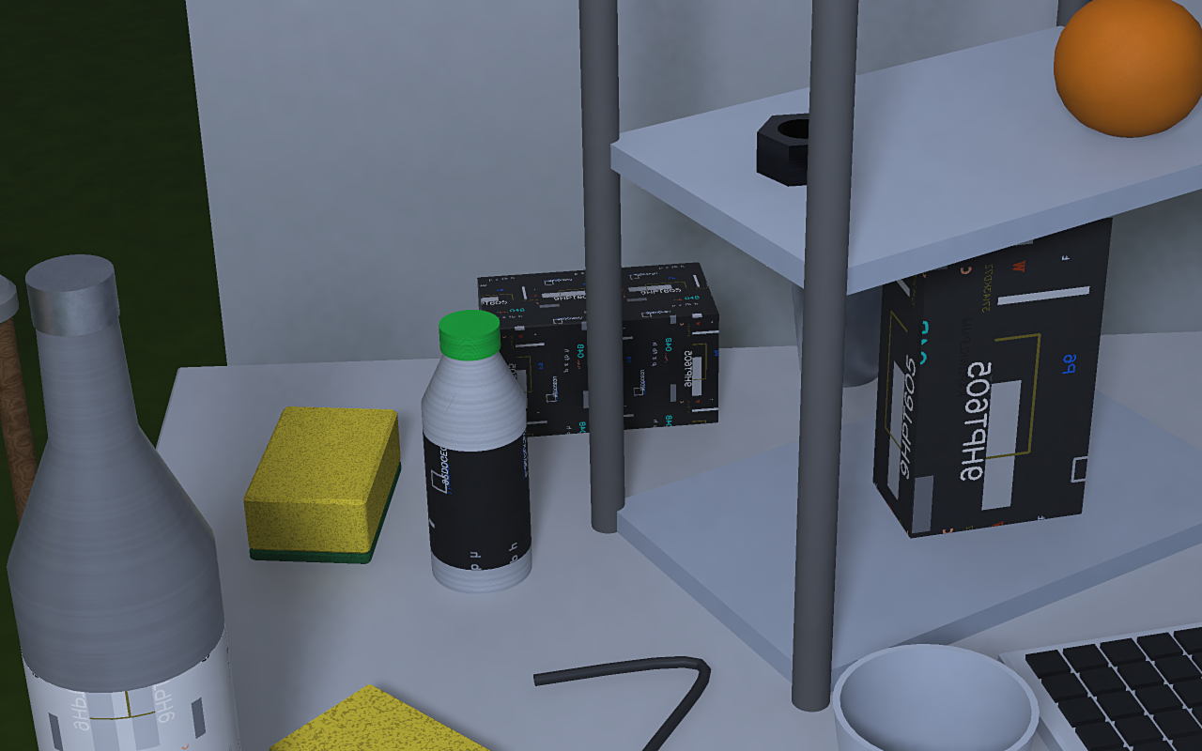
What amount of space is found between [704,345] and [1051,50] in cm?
25.2

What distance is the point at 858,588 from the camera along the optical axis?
1071 mm

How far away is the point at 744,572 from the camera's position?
3.561 feet

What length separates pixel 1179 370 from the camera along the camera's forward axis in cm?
129.3

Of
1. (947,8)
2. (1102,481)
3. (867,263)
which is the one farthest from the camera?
(947,8)

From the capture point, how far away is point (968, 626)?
41.40 inches

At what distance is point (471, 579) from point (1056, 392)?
1.026 ft

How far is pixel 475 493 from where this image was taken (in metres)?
1.07

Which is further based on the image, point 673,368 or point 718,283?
point 718,283

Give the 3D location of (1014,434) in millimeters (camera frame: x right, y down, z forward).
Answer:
(212, 30, 1093)

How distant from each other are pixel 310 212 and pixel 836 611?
63.4cm

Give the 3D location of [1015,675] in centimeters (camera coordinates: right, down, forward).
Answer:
(17.0, 12.3, 87.6)

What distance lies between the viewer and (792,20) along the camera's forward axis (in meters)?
1.49

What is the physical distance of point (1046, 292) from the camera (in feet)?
3.47

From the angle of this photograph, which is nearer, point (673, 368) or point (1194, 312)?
point (673, 368)

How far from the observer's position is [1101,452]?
118.3cm

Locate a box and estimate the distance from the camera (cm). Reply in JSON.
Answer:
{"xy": [652, 345], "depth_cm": 121.7}

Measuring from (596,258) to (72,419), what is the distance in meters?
0.37
